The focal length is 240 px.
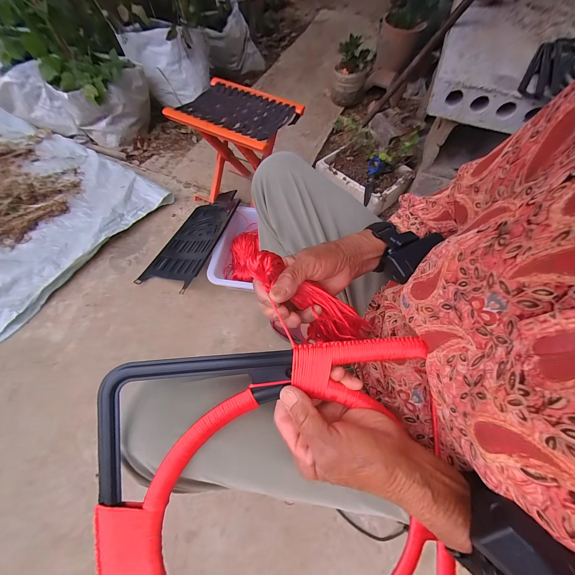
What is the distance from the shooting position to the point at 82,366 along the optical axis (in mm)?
644

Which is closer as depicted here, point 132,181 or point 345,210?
point 345,210

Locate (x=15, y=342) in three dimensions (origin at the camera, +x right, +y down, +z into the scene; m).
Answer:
(-0.746, 0.152, 0.672)

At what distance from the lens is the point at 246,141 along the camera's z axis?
0.646m

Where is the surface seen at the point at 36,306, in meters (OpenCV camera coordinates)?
(-0.745, 0.055, 0.725)

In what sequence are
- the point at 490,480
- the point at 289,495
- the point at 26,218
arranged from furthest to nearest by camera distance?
the point at 26,218, the point at 289,495, the point at 490,480

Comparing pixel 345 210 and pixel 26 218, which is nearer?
pixel 345 210

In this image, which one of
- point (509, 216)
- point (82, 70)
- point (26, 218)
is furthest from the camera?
point (82, 70)

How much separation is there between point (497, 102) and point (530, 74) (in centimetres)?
11.1

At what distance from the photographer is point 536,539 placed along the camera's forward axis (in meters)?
0.137

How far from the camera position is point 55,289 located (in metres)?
0.756

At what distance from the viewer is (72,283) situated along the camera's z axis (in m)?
0.781

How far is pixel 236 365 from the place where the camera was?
0.732ft

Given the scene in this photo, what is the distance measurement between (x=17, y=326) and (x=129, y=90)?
40.68 inches

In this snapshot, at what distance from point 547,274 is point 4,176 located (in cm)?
161.3

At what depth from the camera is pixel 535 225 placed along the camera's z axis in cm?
15.9

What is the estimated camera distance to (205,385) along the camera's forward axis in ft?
0.782

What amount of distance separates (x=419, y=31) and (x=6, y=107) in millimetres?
1945

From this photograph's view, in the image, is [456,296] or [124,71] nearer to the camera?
[456,296]

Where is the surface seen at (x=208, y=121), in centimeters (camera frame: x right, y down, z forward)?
(-21.8, -46.0, 67.8)

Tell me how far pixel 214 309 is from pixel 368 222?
0.527m

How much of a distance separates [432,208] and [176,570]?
0.786m

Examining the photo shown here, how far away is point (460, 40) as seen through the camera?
27.24 inches
